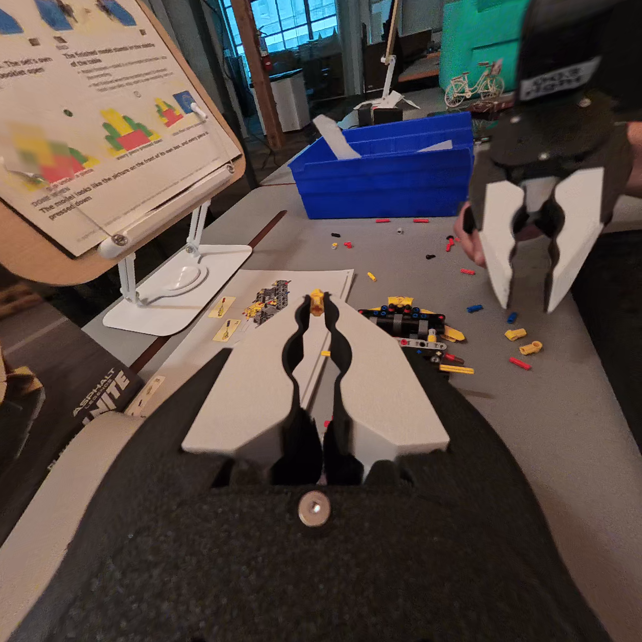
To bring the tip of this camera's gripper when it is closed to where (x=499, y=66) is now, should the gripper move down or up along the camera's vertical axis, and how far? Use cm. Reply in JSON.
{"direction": "up", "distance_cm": 79.9}

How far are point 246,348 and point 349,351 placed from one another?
0.119 feet

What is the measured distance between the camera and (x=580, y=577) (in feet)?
0.480

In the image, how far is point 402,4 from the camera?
489.0 centimetres

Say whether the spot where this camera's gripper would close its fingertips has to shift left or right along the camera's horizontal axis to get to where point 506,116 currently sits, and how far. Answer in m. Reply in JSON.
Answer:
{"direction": "right", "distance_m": 0.150}

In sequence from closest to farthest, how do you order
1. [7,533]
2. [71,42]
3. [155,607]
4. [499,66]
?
[155,607] → [7,533] → [71,42] → [499,66]

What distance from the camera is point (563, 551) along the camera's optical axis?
154 mm

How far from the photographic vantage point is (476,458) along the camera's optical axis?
0.062 m

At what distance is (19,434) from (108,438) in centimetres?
5.7

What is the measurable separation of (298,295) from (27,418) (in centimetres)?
27.8

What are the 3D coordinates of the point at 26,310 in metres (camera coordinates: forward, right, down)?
(0.212, -0.232, -0.008)

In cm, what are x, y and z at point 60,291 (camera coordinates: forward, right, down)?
(150.4, -145.7, -16.3)

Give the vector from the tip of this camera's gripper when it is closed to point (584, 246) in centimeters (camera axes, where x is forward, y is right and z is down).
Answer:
(3.0, 17.9, -3.6)

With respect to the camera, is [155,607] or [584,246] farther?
[584,246]

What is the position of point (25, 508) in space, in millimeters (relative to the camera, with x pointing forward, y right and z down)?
(215, -236, 149)

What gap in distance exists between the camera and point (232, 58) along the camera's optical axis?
15.776ft

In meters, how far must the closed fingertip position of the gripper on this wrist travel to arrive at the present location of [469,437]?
0.103

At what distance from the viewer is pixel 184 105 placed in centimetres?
35.7

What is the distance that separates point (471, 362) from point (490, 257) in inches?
3.77

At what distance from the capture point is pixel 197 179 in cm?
35.0

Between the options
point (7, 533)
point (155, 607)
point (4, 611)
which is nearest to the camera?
point (155, 607)

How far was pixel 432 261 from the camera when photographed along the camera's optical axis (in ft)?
1.206

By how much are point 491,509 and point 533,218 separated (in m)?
0.272

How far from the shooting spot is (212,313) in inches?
14.75

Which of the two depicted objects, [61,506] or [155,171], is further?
[155,171]

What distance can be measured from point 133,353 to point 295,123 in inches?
210.51

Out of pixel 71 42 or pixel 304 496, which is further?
pixel 71 42
